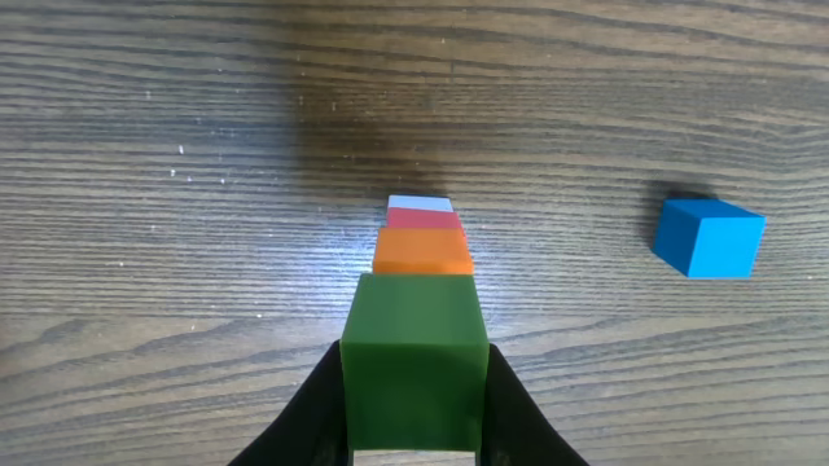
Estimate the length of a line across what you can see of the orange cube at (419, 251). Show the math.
True size: about 2.4 cm
Edge pixels: (376, 251), (468, 251)
Size in pixels = 468 - 376 = 92 px
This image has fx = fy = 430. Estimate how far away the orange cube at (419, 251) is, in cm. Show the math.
Distance = focal length * true size / size in pixels = 430 * 2.4 / 92 = 11.2 cm
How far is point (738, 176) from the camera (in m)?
0.183
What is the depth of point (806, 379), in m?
0.221
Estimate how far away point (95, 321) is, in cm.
19.9
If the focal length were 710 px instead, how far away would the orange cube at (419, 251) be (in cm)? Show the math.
Distance = focal length * true size / size in pixels = 710 * 2.4 / 92 = 18.5 cm
